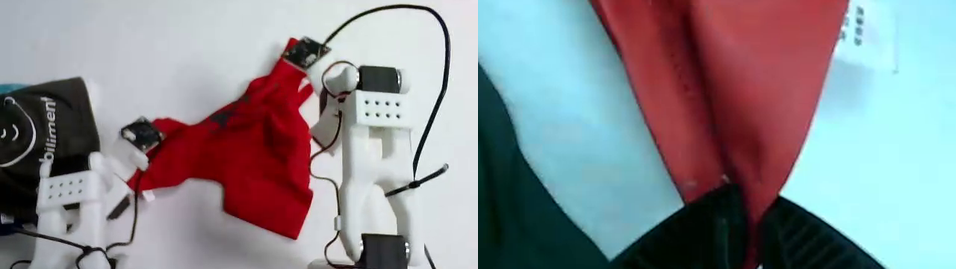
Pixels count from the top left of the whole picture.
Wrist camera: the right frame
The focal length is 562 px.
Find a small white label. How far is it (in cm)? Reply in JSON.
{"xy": [861, 31], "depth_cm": 12.8}
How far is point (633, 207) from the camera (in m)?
0.150
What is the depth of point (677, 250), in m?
0.108
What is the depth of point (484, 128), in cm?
12.7
